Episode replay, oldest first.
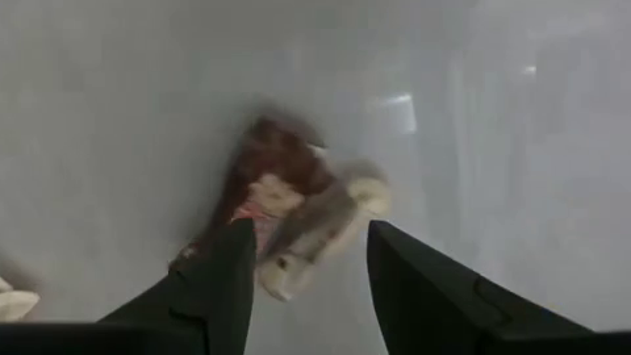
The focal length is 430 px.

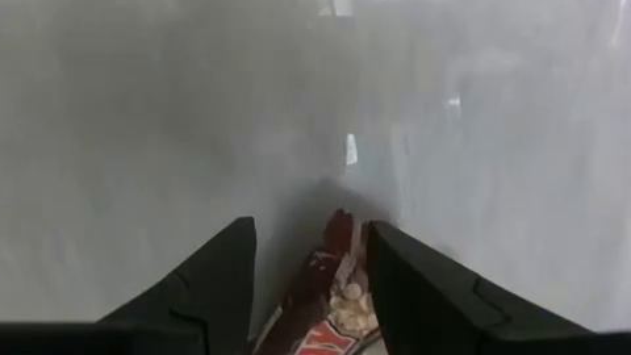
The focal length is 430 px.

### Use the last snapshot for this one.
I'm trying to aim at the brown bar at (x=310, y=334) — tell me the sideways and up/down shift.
left by 0.0 in, then down by 1.3 in

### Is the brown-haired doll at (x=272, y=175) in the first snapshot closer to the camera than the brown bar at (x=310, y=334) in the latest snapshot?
no

